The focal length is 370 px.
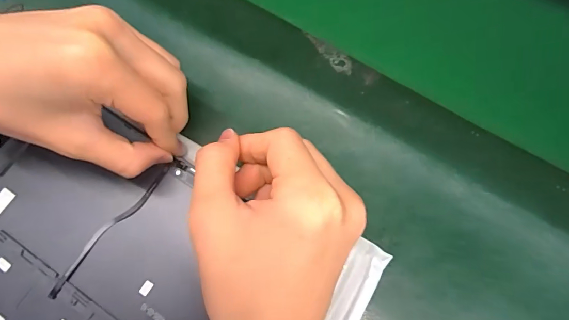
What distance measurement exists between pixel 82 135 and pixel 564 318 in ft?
0.964

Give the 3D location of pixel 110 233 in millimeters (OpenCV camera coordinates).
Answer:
(-113, 48, 236)

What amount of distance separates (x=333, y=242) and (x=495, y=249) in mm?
127

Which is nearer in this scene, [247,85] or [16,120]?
[16,120]

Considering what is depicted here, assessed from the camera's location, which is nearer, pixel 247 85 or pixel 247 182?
pixel 247 182

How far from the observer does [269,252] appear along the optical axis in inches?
6.30

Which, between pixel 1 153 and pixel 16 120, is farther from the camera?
pixel 1 153

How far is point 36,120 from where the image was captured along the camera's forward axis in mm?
182

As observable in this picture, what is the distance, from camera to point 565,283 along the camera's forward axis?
0.222m

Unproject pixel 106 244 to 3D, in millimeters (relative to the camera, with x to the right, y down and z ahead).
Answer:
(-115, 55, 234)

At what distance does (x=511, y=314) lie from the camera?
22.0cm

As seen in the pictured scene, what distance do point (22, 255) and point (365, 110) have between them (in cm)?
24.5

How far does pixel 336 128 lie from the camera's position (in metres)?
0.256

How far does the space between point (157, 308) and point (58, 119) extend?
12.3 cm

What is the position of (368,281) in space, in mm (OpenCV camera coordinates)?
(51, 74, 223)

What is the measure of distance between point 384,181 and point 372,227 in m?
0.032

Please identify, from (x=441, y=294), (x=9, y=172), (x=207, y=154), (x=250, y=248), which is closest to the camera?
(x=250, y=248)

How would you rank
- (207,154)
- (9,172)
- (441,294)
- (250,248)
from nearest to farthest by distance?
(250,248) → (207,154) → (441,294) → (9,172)

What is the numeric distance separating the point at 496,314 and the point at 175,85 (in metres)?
0.234

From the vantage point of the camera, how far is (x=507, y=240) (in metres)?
0.230

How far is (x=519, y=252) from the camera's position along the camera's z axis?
0.227 meters

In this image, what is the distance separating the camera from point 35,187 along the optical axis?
0.246 meters

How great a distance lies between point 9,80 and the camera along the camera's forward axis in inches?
6.69
